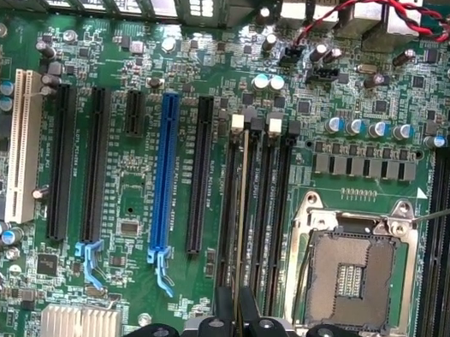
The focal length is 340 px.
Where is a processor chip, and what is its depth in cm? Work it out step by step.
Location: (351, 267)
Edges: (309, 277), (389, 285)
Span in pixels = √((389 - 309)² + (285 - 277)²) = 80 px
True span ≈ 4.9 cm
Distance from the camera = focal length · true span / span in pixels = 340 · 4.9 / 80 = 20.8 cm
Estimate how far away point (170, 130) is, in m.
0.191
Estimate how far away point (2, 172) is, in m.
0.202
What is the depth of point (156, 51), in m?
0.201
